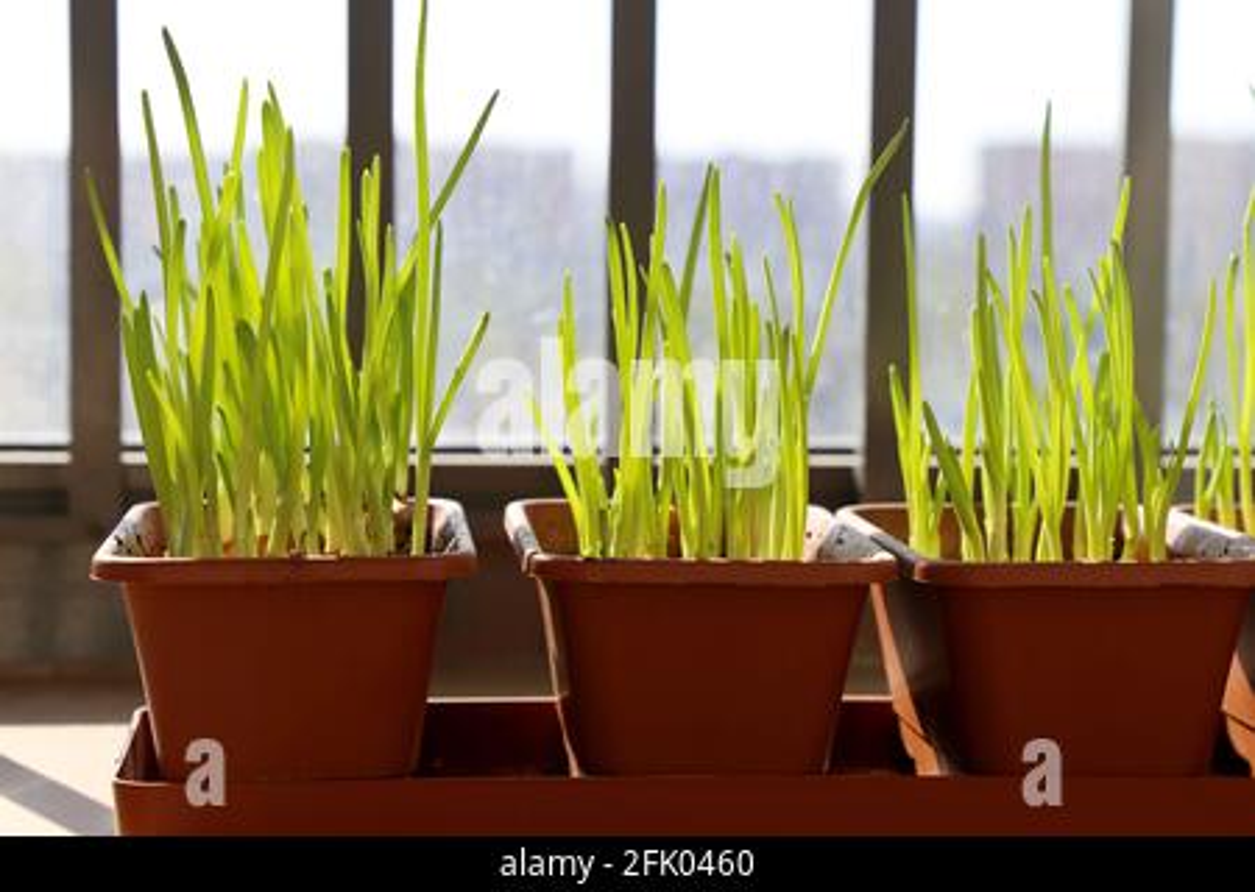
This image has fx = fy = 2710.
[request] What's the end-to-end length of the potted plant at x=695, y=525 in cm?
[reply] 19.5 cm
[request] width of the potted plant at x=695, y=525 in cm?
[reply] 12.5 cm
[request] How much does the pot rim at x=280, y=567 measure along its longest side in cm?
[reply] 11.9 cm
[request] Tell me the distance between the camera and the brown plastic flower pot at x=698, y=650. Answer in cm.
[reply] 86.2 cm
